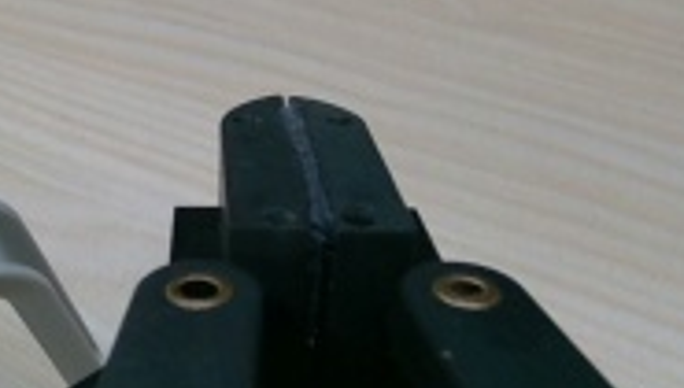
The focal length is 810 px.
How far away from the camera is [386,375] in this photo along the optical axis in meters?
0.08

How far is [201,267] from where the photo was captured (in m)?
0.08

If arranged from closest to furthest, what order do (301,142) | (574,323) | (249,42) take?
(301,142), (574,323), (249,42)

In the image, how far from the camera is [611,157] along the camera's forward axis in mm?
276

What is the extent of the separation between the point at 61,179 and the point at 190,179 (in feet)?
0.15

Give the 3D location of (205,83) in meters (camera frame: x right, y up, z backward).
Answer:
(-0.052, 0.042, -0.300)

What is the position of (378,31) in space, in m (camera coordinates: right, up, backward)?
(0.014, 0.065, -0.320)

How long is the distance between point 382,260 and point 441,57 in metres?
0.24

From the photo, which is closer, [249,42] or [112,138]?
[112,138]

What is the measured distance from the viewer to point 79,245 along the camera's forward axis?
0.25 meters

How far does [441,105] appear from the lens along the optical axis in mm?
292

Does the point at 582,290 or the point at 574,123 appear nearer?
the point at 582,290

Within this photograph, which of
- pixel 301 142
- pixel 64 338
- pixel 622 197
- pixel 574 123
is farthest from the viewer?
pixel 574 123

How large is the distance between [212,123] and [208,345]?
0.23m

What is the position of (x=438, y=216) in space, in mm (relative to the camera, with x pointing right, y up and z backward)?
(29, -6, -259)

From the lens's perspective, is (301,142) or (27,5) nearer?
(301,142)

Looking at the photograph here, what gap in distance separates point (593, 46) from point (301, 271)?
0.26 m

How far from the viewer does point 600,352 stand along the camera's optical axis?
231mm

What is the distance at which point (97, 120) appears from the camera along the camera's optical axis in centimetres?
28.7

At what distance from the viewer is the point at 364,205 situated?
8.5 centimetres

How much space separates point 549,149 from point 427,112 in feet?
0.14

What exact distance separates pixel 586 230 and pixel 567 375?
0.20 meters

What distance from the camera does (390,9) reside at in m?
0.33
